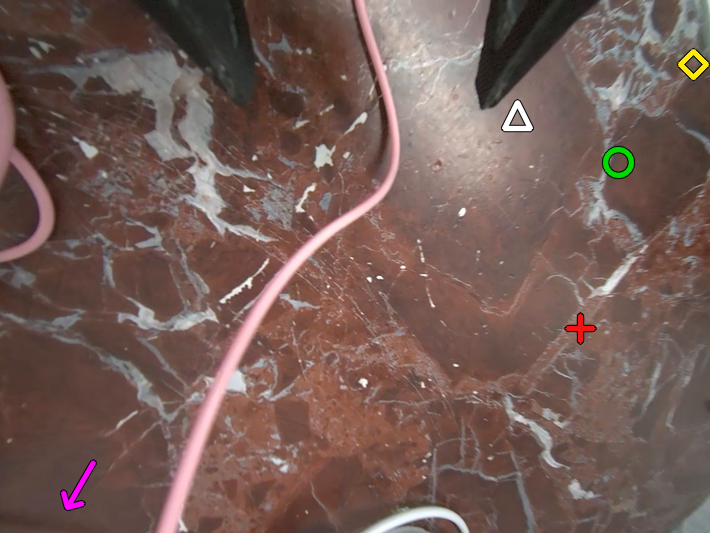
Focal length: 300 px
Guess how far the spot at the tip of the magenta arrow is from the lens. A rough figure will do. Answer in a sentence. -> The distance between the lens and the spot at the tip of the magenta arrow is 0.17 m.
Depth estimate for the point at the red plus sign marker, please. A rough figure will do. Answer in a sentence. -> The z-distance from the camera to the point at the red plus sign marker is 0.22 m.
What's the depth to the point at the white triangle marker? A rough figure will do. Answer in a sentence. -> The point at the white triangle marker lies at roughly 0.16 m from the camera.
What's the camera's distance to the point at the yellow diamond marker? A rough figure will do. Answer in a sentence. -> Seen from the camera, the point at the yellow diamond marker lies at a depth of 0.17 m.
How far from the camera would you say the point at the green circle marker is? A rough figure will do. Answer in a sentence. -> The z-distance from the camera to the point at the green circle marker is 0.18 m.
